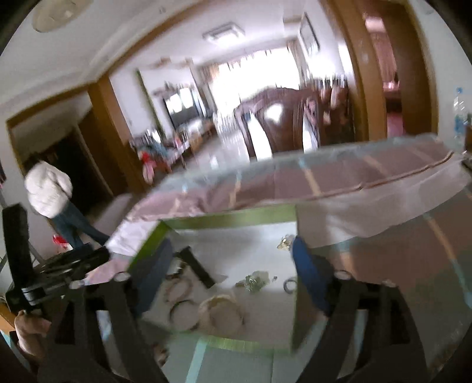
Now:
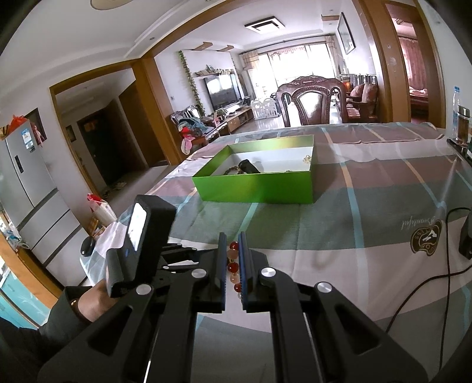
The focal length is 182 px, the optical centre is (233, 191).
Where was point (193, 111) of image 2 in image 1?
[152, 135]
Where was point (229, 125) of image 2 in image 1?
[191, 145]
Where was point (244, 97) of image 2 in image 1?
[206, 112]
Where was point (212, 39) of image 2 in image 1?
[170, 53]
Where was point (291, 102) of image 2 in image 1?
[255, 121]
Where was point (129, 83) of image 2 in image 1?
[87, 109]
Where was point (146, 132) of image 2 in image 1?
[107, 161]
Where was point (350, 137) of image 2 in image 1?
[343, 177]
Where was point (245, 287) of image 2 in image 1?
on the gripper
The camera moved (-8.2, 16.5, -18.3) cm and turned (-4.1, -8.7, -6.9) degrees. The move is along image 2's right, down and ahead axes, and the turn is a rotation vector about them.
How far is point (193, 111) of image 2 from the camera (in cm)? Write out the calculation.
In image 1: (152, 135)
Lens distortion: too large to triangulate
Estimated depth ~ 367.5 cm
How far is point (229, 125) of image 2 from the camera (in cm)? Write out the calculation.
In image 1: (191, 145)
Lens distortion: small
Without the rotation = (191, 145) rotated by (4.1, 8.7, 6.9) degrees = (225, 129)
Parallax in x = 225 - 229 = -4 px, too small to triangulate
Estimated depth ~ 404.3 cm
